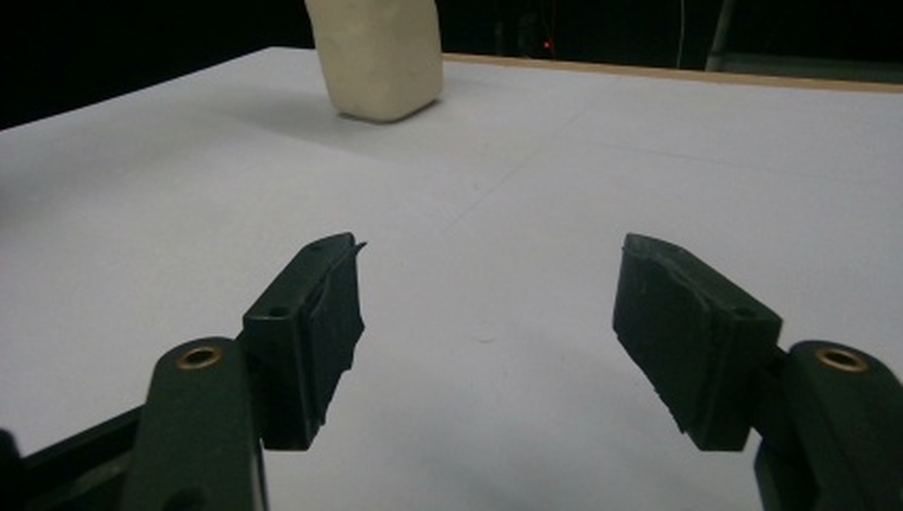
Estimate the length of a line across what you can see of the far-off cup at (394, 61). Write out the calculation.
Real span ~ 9.6 cm
Edges: (320, 61), (441, 61)
Apparent span = 441 - 320 = 121 px
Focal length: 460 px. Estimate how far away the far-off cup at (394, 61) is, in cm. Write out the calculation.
Distance from the camera = focal length * real span / apparent span = 460 * 9.6 / 121 = 36.5 cm
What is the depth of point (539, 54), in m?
1.923
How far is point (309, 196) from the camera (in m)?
0.284
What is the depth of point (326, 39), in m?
0.349
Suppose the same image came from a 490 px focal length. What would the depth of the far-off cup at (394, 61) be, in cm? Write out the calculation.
Distance from the camera = focal length * real span / apparent span = 490 * 9.6 / 121 = 38.9 cm
